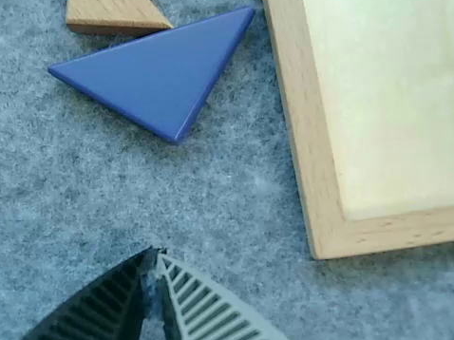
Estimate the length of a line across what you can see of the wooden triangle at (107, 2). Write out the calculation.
True span: about 2.7 cm
Endpoints: (66, 1), (154, 4)
Span in the image = sqrt((154 - 66)^2 + (4 - 1)^2) = 88 px
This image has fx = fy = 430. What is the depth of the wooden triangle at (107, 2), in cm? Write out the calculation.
Depth = focal length * true span / span in the image = 430 * 2.7 / 88 = 13.2 cm
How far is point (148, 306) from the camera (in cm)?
12.1
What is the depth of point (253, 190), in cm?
13.1
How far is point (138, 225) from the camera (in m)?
0.135
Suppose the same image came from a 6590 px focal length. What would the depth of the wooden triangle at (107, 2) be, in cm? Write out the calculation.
Depth = focal length * true span / span in the image = 6590 * 2.7 / 88 = 202.2 cm
